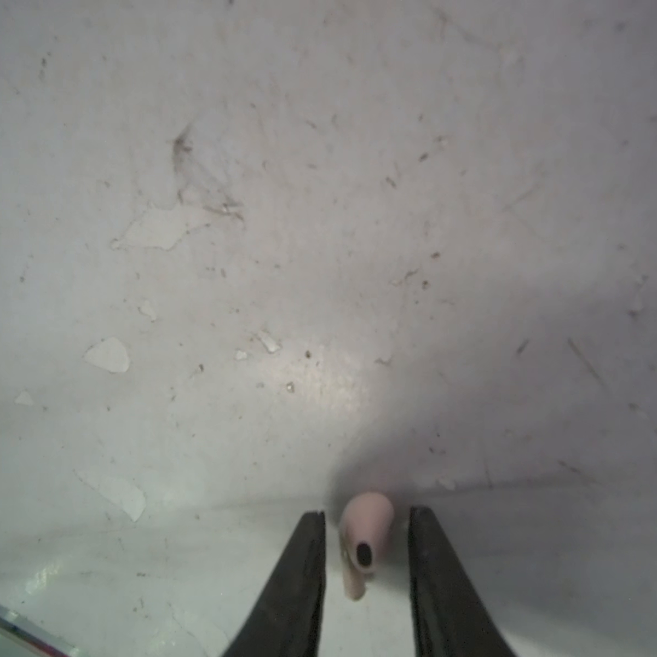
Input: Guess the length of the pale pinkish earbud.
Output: 2.8 cm.
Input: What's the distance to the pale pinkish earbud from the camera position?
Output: 9.2 cm.
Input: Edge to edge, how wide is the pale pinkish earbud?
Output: 1.2 cm.
